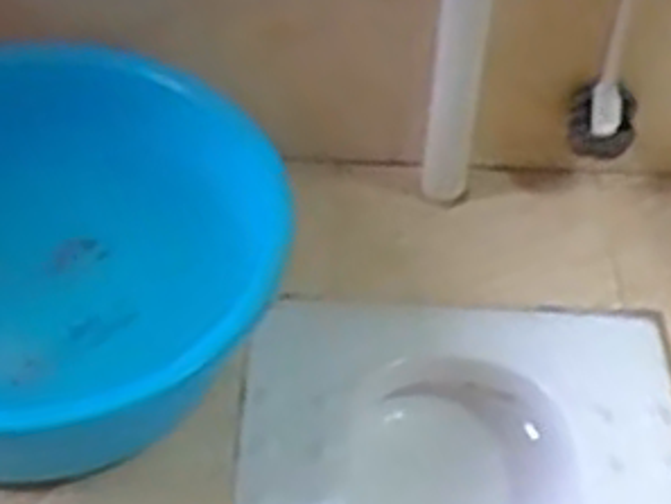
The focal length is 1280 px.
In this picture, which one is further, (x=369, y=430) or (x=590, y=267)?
(x=590, y=267)

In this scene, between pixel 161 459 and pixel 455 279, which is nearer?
pixel 161 459

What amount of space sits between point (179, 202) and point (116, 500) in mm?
310

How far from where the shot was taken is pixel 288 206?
4.318 feet

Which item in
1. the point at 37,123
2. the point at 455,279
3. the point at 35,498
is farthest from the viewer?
the point at 455,279

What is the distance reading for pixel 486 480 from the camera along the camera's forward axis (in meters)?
1.228

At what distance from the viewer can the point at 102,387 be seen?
118.2 cm

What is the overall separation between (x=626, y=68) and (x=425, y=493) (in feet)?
1.592

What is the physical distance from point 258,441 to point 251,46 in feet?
1.348

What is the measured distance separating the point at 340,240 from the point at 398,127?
0.719 ft

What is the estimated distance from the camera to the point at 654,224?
1432mm

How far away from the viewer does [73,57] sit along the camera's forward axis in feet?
4.070

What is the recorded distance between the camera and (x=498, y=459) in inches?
48.75

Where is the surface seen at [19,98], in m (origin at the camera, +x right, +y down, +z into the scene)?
(-0.299, -0.146, 1.195)

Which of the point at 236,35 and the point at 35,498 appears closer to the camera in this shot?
the point at 35,498

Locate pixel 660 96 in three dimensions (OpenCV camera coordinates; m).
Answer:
(0.336, -0.161, 1.357)

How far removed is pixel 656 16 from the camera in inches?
49.98

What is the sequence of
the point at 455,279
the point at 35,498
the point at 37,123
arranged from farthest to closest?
the point at 455,279
the point at 37,123
the point at 35,498

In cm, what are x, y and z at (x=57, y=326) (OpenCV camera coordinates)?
(-25.8, 6.9, 117.3)

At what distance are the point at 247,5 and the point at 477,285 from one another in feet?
1.219

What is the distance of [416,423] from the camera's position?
124.0 centimetres

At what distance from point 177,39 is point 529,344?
0.468 metres

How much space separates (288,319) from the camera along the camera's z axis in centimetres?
124.6
